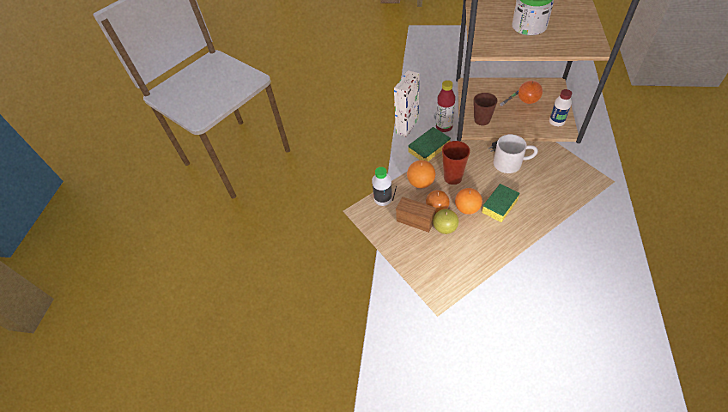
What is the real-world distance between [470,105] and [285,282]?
1.044 metres

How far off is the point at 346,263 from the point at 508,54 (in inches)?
43.92

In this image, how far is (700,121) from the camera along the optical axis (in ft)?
7.454

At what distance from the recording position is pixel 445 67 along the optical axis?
1591 millimetres

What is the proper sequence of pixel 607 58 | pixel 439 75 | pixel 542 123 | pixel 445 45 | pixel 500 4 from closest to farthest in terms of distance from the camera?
pixel 607 58 < pixel 500 4 < pixel 542 123 < pixel 439 75 < pixel 445 45

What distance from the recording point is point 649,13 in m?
2.309

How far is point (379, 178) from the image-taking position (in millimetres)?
1172

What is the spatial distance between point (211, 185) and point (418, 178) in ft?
4.619

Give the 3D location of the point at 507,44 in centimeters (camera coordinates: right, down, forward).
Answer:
(36.9, -41.5, 116.2)

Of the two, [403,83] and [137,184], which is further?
[137,184]

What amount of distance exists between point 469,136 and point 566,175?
295 mm

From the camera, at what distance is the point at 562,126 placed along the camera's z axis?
1.352m

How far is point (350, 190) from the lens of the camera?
219.0cm

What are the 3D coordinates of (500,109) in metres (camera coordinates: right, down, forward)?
(0.427, -0.303, 1.420)

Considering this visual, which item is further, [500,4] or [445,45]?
[445,45]

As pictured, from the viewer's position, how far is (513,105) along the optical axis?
1.427 meters

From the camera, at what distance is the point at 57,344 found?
1.832 m
